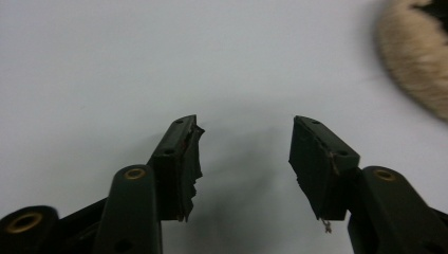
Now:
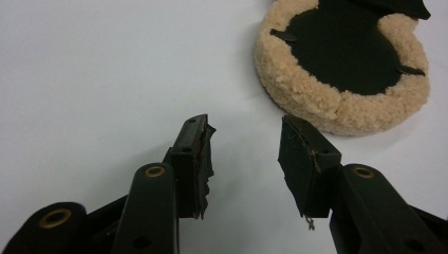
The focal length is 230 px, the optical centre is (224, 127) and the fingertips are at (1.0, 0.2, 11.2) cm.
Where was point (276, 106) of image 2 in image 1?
[401, 92]
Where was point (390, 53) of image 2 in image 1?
out of view
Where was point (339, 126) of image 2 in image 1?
out of view
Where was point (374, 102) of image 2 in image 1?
out of view
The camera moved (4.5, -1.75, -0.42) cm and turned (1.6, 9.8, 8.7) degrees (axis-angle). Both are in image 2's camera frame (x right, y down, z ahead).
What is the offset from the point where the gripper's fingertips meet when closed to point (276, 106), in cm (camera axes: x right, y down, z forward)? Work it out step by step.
Match in image 1: (401, 92)
Lens distortion: small
Corrected for the turn = (401, 92) rotated by (-1.6, -9.8, -8.7) degrees = (339, 81)
Parallax in x = 339 - 276 = 63 px
Pixels from centre = 339 - 224 = 115 px
Depth = (focal length × move right - pixels from centre × move ahead) / parallax = (230 × 4.5 - 115 × (-0.42)) / 63 = (1035 - (-48.3)) / 63 = 1083.3 / 63 = 17.2 cm
Right of the camera = (x - centre x) × depth / focal length = (276 - 224) × 17.2 / 230 = 3.9 cm
Down from the camera = (y - centre y) × depth / focal length = (106 - 127) × 17.2 / 230 = -1.6 cm
Offset = (right, down, depth) - fingertips = (3.9, -1.6, 17.2) - (1.0, 0.2, 11.2) = (2.9, -1.8, 6.0) cm
Between the fingers? no
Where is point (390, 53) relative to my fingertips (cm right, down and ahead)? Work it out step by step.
Match in image 1: out of view, so can't triangulate
Depth ≈ 17.5 cm
Right of the camera ≈ 12.8 cm
Down from the camera ≈ -5.7 cm
Offset = (right, down, depth) - fingertips = (12.8, -5.7, 17.5) - (1.0, 0.2, 11.2) = (11.8, -5.9, 6.3) cm
Between the fingers? no
